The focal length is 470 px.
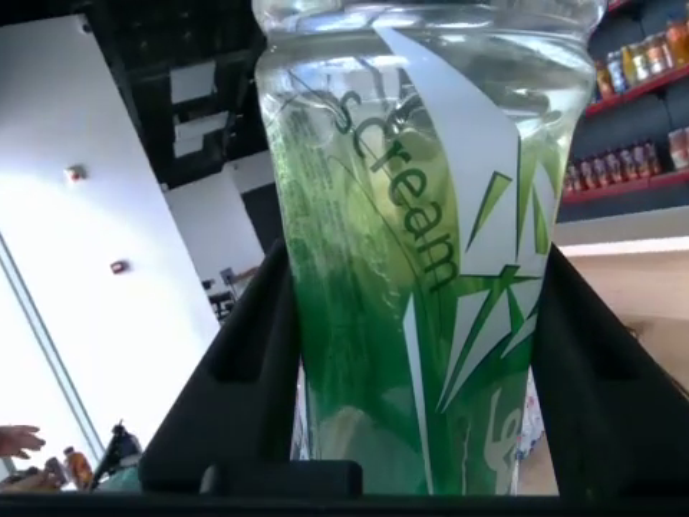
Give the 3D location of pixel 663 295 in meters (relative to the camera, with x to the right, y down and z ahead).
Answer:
(0.484, 0.055, 0.675)

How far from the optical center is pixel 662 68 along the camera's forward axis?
185.5 centimetres

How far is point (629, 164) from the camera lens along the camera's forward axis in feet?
6.906

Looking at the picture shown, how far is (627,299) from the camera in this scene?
74.3 centimetres

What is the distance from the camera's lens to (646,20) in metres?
2.035

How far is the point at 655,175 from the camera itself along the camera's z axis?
2.027m

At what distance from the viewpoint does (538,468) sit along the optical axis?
1.626ft

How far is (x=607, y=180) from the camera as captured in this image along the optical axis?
2.213 metres

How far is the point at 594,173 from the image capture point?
224.5 cm

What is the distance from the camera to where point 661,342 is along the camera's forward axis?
0.634 metres
